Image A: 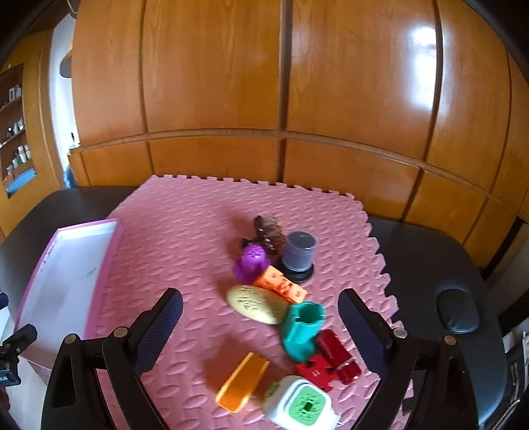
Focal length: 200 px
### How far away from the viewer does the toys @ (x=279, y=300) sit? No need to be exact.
roughly 9 inches

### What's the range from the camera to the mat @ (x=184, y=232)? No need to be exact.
roughly 14 inches

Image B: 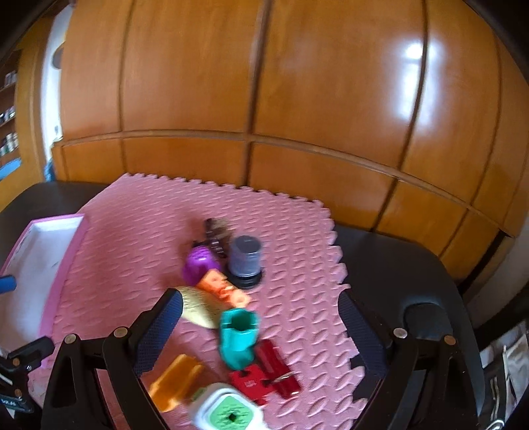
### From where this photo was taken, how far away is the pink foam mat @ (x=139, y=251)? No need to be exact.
roughly 11 inches

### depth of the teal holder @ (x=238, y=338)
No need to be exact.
roughly 7 inches

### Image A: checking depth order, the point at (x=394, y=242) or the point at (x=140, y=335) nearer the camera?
the point at (x=140, y=335)

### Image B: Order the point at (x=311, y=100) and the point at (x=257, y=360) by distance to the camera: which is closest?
the point at (x=257, y=360)

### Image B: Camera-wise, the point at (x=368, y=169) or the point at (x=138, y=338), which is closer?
the point at (x=138, y=338)

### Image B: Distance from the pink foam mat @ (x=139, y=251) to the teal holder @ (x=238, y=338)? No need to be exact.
roughly 9 inches

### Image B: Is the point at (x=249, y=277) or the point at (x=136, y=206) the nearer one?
the point at (x=249, y=277)

